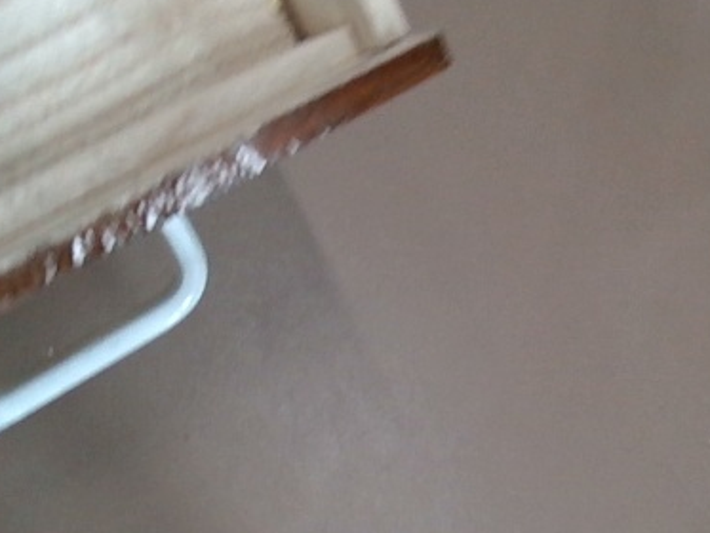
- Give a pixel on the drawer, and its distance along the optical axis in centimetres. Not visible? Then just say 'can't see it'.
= [19, 58], 23.1 centimetres
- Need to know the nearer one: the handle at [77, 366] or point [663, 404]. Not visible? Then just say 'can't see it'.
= handle at [77, 366]
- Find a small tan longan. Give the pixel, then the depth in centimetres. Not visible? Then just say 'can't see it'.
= can't see it
